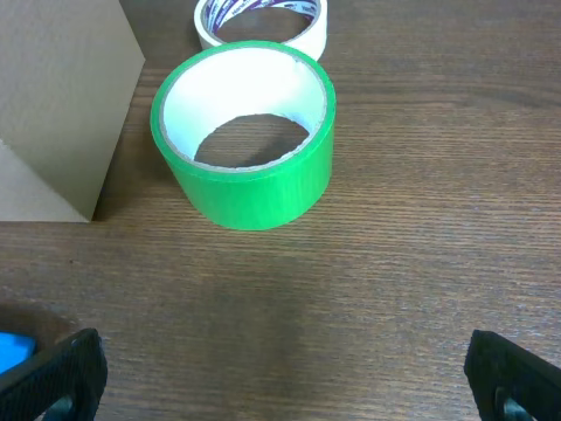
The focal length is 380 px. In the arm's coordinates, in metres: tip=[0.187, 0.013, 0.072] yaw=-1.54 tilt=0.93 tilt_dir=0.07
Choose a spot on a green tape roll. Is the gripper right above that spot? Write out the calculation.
Green tape roll: pixel (249, 77)
Where the gripper would land: (298, 377)
Gap right in the image ≈ -0.026 m
Gap up in the image ≈ 0.156 m
Image right, in the arm's axes = (cos(yaw), sin(yaw)) = (cos(-1.54), sin(-1.54)) = (0.031, -1.000)
Image up, in the arm's axes = (-sin(yaw), cos(yaw)) = (1.000, 0.031)
Move = gap right × image right + gap up × image up = -0.026 × (0.031, -1.000) + 0.156 × (1.000, 0.031) = (0.155, 0.031) m
New position = tip + move = (0.187, 0.013) + (0.155, 0.031) = (0.342, 0.044) m
Distance to move = √(0.155² + 0.031²) = 0.158 m
Lined up (within 0.02 m)? 0.158 ≥ 0.02, so no
